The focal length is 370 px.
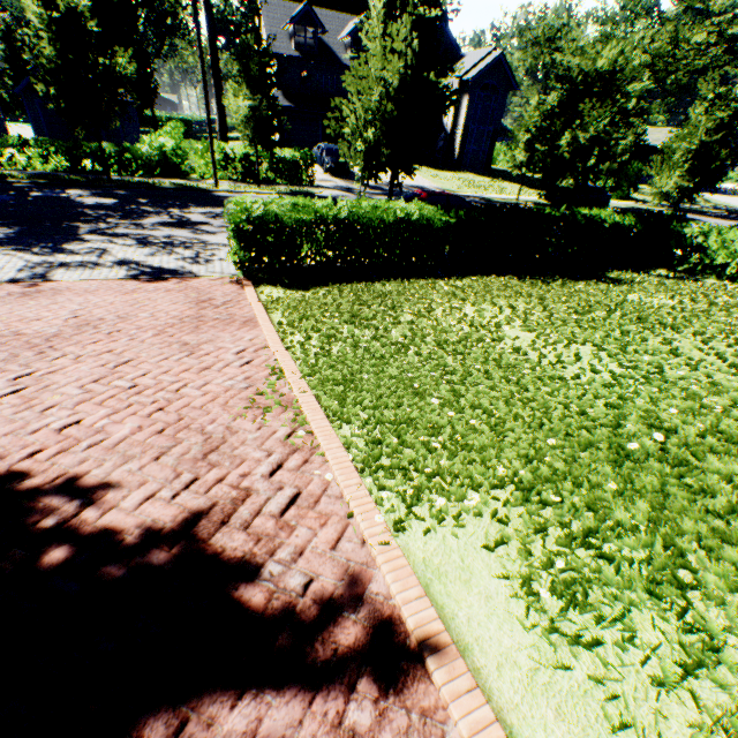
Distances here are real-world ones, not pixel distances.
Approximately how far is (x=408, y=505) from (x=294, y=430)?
1.44 metres

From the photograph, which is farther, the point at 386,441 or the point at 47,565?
the point at 386,441

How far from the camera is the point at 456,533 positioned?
2625 mm

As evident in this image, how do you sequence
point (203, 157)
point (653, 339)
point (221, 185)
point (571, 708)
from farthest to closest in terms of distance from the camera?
point (203, 157), point (221, 185), point (653, 339), point (571, 708)

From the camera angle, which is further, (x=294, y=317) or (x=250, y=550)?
(x=294, y=317)

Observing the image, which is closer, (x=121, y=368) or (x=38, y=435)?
(x=38, y=435)

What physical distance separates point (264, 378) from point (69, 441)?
2.00 metres

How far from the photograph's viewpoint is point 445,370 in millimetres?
5012

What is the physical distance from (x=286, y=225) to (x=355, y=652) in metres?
9.37

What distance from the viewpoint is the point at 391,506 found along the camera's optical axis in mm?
2895

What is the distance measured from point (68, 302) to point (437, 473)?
299 inches

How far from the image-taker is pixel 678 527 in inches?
93.3

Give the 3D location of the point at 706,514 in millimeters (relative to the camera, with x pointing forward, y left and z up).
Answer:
(2459, -2248, -972)

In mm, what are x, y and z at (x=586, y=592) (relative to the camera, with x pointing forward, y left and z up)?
(2258, -1330, -1365)

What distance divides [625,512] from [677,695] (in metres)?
0.97

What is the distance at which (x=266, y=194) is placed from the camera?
1973cm

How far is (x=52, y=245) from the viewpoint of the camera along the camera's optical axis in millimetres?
9820

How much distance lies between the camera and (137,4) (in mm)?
43656

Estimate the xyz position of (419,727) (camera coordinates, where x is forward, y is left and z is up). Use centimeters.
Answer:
(179, -24, -174)

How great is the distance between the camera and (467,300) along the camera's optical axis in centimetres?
812

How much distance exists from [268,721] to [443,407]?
3.02 meters

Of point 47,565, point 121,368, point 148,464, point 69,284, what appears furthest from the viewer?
point 69,284

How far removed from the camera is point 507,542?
2.70m
